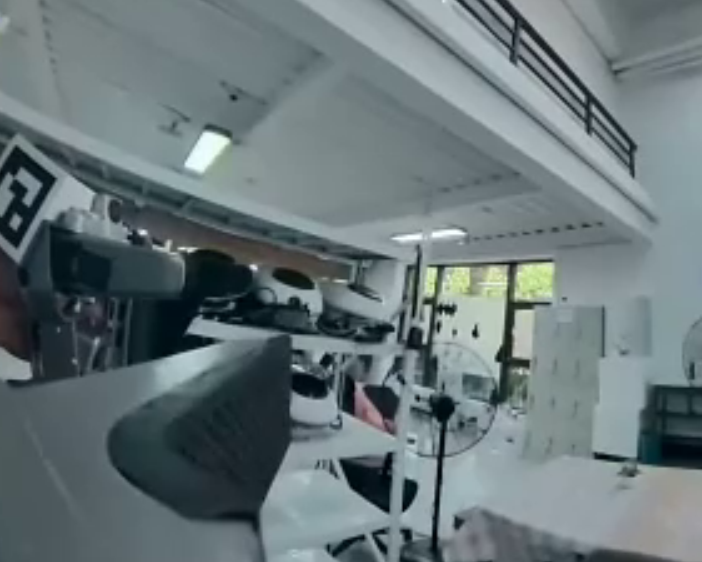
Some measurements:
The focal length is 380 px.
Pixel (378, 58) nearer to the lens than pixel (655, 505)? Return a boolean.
False
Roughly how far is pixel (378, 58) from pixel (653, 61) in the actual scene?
14.6 ft.
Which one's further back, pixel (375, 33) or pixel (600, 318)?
Pixel (600, 318).
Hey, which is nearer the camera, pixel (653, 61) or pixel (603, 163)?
Pixel (603, 163).
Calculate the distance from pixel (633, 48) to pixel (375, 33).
15.9 ft.
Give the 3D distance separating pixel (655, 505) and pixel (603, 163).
8.6 ft.
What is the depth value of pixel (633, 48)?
11.9 ft.
